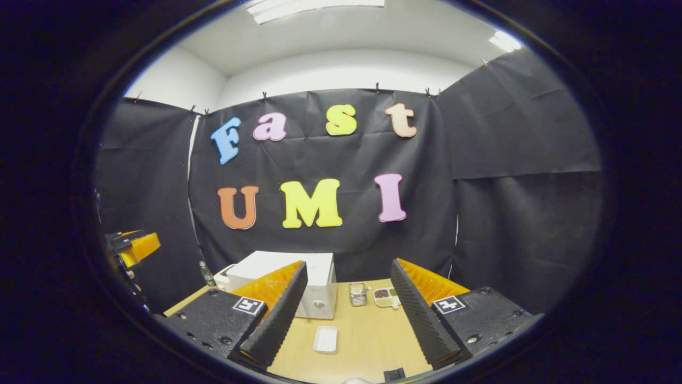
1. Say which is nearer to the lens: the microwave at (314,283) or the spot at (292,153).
the microwave at (314,283)
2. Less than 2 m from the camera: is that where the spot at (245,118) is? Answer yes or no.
yes
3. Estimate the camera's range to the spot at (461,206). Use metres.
0.903 m
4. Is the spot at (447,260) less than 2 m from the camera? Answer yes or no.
yes
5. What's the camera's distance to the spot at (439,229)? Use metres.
0.957 m
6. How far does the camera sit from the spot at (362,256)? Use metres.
0.977 m
